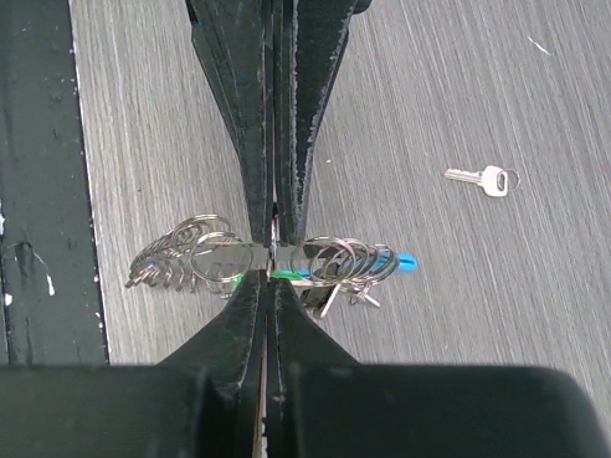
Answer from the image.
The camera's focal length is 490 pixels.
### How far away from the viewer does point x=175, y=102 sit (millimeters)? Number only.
348

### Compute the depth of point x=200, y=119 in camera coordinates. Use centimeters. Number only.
34.9

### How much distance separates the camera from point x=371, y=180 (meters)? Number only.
0.367

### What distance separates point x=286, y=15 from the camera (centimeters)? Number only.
11.2

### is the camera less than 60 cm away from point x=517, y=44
yep

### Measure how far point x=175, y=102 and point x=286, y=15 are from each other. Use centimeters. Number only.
25.6

